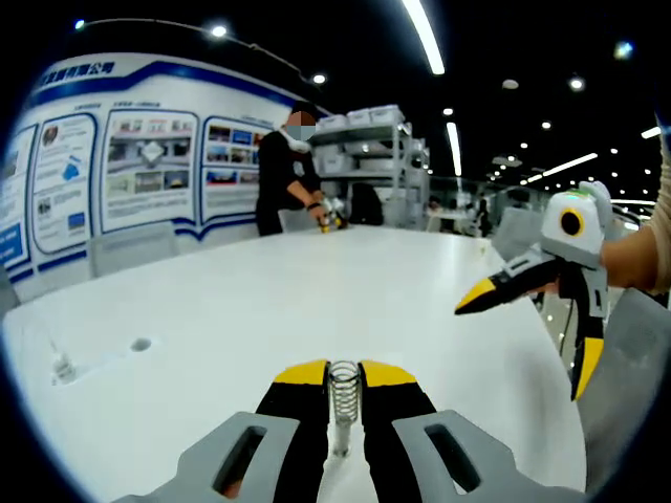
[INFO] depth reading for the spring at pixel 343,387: 10 centimetres
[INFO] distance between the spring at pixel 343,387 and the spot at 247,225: 246 centimetres
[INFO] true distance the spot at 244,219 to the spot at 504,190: 639 centimetres
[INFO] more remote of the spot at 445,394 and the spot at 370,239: The spot at 370,239
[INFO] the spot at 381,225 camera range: 237 centimetres
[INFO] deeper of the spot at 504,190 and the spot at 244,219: The spot at 504,190
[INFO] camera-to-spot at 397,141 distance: 194 centimetres
